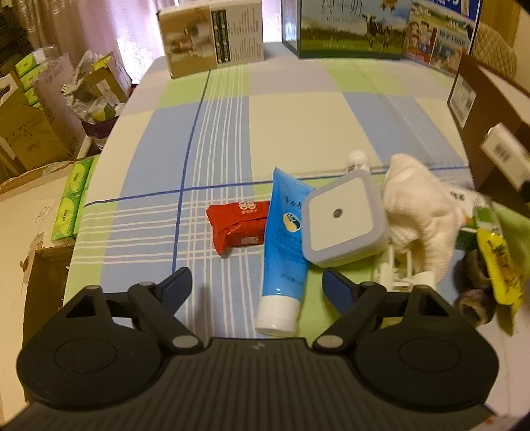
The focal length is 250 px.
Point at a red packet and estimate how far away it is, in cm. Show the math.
Pixel: (238, 223)
Endpoints: (213, 229), (265, 224)
Size in pixels = sqrt((265 - 213)^2 + (229 - 224)^2) = 52 px
Actual size ≈ 4.2 cm
Distance = focal length * actual size / size in pixels = 250 * 4.2 / 52 = 20.2 cm
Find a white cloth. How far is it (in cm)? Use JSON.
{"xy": [426, 219], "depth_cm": 13.3}
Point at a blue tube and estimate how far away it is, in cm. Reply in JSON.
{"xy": [286, 265], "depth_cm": 16.5}
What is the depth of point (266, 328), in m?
0.14
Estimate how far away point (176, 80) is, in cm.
39.2
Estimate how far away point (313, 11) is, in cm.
33.9
